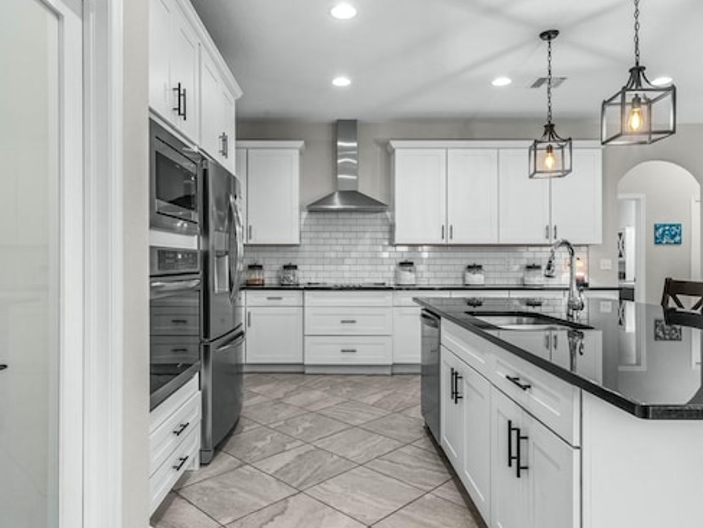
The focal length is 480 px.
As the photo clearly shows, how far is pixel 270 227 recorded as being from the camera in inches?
204

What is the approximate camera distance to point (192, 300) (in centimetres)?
249

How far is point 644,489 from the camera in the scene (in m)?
1.19

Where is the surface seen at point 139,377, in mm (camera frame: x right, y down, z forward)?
(-788, 418, 1782)

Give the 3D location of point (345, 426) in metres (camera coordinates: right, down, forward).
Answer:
(-0.05, 1.13, 3.40)

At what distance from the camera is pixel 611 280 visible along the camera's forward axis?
5.63 metres

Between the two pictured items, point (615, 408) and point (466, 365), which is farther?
point (466, 365)

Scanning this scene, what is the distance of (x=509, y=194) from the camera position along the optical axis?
5248mm

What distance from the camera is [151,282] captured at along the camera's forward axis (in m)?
1.99

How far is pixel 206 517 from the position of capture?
2.18 metres

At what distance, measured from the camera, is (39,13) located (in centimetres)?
138

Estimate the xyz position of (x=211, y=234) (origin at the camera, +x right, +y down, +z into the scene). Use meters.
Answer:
(-0.79, -0.17, 2.71)

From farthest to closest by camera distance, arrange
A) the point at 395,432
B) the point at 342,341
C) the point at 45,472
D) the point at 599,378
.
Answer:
the point at 342,341
the point at 395,432
the point at 45,472
the point at 599,378

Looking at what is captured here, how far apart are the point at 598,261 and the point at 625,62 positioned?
243 centimetres

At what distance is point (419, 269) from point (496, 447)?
379 cm

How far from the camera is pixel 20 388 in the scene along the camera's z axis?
131 cm

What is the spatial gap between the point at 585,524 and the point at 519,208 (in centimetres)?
441

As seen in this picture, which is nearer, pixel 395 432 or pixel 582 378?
pixel 582 378

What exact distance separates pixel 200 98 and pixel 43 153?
1510 mm

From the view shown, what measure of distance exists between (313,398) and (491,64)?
3077mm

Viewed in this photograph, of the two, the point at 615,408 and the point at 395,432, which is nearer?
the point at 615,408

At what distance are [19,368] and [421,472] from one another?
2035 mm

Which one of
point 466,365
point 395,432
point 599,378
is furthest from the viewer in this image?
point 395,432
